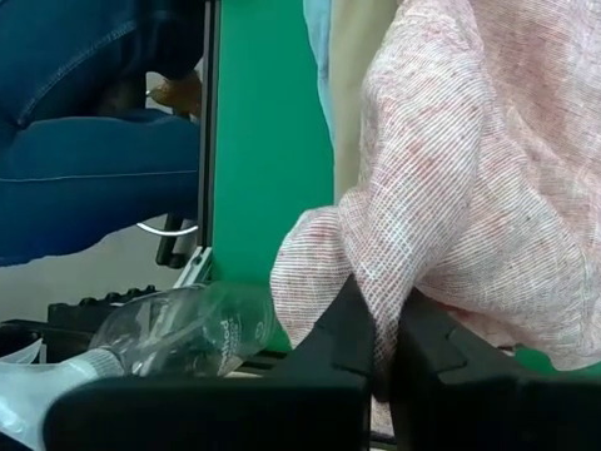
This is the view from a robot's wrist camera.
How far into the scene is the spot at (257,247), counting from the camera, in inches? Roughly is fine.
I'd say 18 inches.
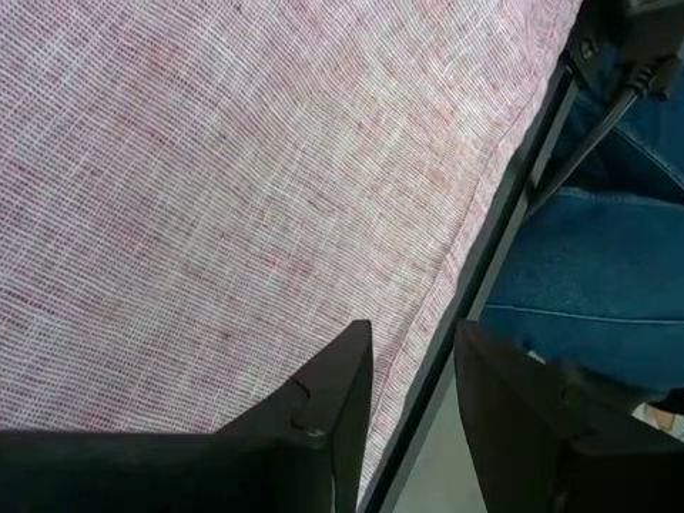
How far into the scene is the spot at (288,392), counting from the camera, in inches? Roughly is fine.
I'd say 3 inches.
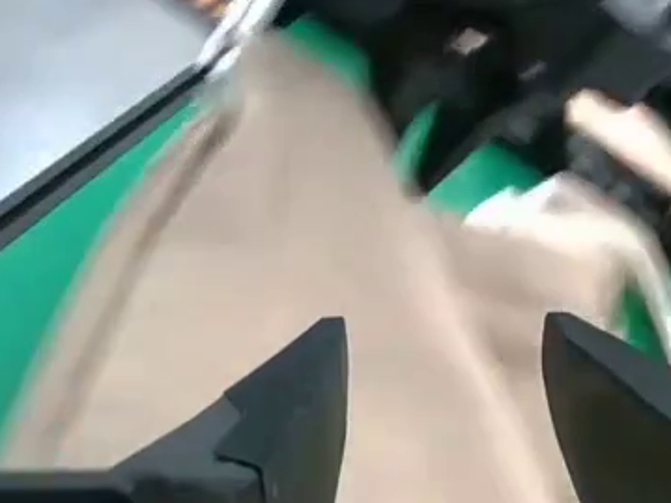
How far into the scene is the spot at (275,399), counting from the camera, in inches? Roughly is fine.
I'd say 3 inches.
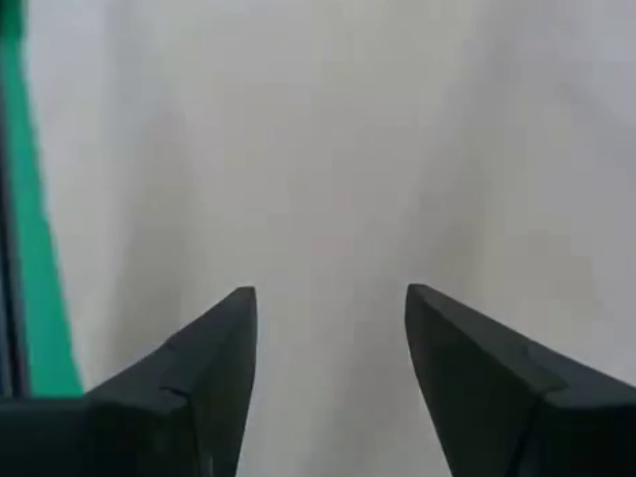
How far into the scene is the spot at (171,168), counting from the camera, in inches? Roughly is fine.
I'd say 11 inches.
